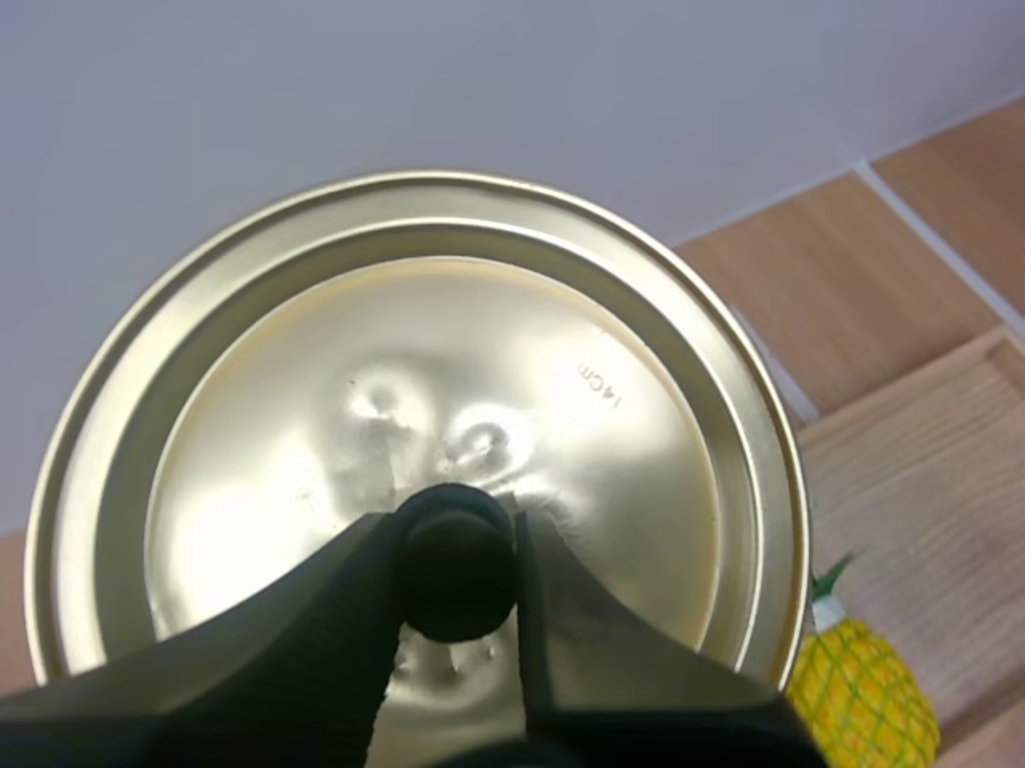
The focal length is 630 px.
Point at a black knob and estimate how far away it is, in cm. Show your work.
Location: (457, 562)
Endpoints: (454, 485), (454, 642)
Apparent size = 642 - 485 = 157 px
Real size: about 3.0 cm
Depth = focal length * real size / apparent size = 630 * 3.0 / 157 = 12.0 cm
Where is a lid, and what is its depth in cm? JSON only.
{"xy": [418, 434], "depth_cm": 14.8}
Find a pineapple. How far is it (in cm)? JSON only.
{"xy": [865, 696], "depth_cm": 24.5}
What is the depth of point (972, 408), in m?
0.365
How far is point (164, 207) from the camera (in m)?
0.206
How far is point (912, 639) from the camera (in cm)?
30.9
